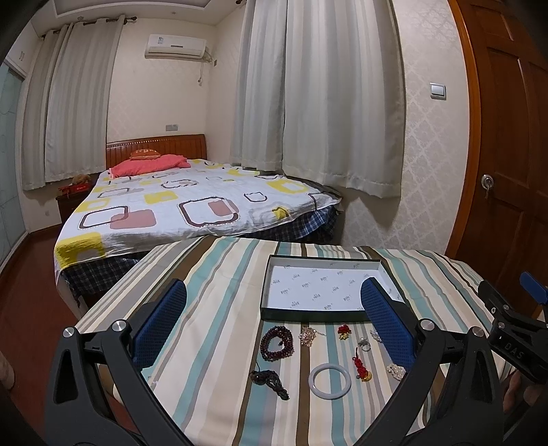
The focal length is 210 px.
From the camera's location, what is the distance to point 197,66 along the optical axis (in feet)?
7.29

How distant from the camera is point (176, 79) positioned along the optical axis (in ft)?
7.00

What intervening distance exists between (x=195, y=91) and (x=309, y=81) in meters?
2.01

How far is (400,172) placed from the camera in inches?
36.99

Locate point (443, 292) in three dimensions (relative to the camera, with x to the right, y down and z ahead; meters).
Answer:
(0.488, 0.206, 0.441)

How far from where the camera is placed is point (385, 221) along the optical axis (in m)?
1.08

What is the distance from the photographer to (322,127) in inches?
44.13

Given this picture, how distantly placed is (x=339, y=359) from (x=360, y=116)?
3.668 feet

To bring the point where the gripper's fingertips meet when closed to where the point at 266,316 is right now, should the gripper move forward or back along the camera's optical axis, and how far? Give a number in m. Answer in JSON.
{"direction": "forward", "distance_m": 0.259}

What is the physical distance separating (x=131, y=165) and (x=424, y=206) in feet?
8.26

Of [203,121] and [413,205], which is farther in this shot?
[203,121]

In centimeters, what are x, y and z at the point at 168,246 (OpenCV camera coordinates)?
(-35.9, 8.4, 64.8)

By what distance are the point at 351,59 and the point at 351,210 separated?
3.089 ft

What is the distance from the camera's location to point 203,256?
0.61 metres

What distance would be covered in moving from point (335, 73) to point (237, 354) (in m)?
1.35

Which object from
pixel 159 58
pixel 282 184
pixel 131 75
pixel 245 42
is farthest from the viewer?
pixel 159 58

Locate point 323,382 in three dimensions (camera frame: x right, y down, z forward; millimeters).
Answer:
(78, 256, 259)

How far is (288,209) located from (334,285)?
60.2cm

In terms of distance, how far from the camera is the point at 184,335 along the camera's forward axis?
0.33 m

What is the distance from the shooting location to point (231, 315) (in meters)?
0.40

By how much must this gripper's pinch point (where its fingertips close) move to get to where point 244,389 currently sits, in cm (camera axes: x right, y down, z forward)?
(-4.5, 22.0, 11.3)

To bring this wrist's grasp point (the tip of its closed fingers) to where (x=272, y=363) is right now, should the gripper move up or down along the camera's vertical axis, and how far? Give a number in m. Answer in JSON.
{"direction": "down", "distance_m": 0.202}

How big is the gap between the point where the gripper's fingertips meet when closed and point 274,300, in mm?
351

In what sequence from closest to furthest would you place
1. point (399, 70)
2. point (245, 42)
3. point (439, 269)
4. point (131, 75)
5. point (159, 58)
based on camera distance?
point (439, 269), point (399, 70), point (245, 42), point (131, 75), point (159, 58)

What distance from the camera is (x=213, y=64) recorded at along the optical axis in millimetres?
2239

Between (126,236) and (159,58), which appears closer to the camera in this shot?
(126,236)
